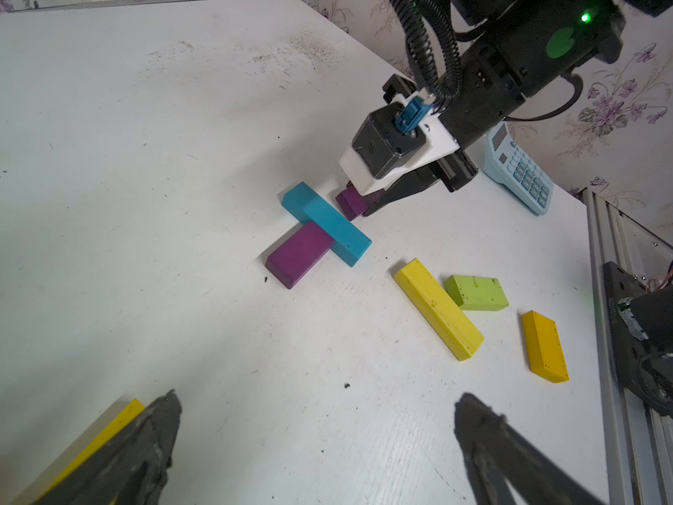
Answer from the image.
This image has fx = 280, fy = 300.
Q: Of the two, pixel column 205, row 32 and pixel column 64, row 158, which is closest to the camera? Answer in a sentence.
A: Between pixel column 205, row 32 and pixel column 64, row 158, the one that comes first in depth is pixel column 64, row 158.
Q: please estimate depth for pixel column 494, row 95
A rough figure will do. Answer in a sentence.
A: Along the camera's viewing axis, pixel column 494, row 95 is 22cm out.
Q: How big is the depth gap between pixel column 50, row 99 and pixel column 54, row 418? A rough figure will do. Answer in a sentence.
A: Pixel column 50, row 99 is farther from the camera than pixel column 54, row 418 by 10cm.
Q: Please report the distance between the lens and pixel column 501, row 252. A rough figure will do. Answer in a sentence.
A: The z-distance from the camera to pixel column 501, row 252 is 37cm.
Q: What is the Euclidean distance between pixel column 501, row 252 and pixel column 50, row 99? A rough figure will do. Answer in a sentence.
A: Going straight from pixel column 501, row 252 to pixel column 50, row 99 covers 50cm.
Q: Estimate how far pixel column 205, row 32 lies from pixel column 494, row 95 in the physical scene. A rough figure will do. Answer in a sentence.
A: Going straight from pixel column 494, row 95 to pixel column 205, row 32 covers 39cm.
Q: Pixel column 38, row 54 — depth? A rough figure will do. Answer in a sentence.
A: From where the picture was taken, pixel column 38, row 54 is about 26cm away.
